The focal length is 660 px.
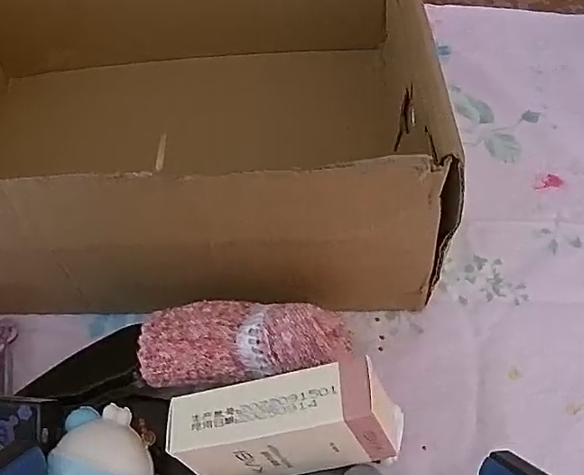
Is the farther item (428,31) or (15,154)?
(15,154)

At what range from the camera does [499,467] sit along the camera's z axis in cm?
12.2

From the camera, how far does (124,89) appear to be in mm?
443

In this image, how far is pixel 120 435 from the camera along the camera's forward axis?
0.254 metres

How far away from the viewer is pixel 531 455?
27.3 centimetres

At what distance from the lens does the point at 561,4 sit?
0.492 meters

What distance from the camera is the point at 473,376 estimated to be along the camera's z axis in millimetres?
299

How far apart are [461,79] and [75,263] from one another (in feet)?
0.909

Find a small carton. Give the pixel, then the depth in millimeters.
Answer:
[281,426], 225 millimeters

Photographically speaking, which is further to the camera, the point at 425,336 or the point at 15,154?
the point at 15,154

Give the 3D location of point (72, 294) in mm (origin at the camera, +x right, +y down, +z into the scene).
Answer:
(-106, 27, 315)

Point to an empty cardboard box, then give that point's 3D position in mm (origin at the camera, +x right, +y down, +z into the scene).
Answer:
[145, 238], at (-60, 0, 275)

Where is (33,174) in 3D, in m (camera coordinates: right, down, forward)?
(-0.161, -0.042, 0.402)

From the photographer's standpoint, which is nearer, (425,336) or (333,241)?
(333,241)

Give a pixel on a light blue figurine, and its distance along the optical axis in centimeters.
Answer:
[98, 472], 23.9 centimeters

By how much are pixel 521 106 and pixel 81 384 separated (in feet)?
1.020

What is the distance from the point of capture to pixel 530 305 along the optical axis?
32.1 centimetres

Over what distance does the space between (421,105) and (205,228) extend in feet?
0.377

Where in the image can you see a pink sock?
[243,342]

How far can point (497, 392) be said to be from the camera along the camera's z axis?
293mm

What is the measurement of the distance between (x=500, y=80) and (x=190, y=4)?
21.0cm
